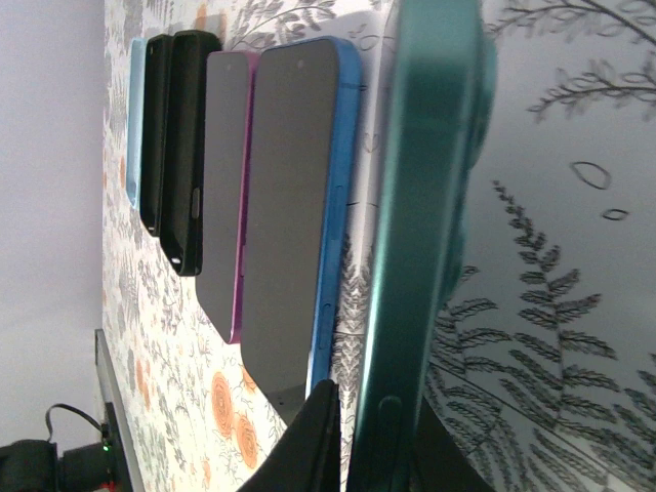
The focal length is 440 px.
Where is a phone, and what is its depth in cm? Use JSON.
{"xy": [310, 71], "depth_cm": 14.8}
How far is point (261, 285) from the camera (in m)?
0.192
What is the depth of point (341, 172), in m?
0.142
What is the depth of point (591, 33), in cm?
8.4
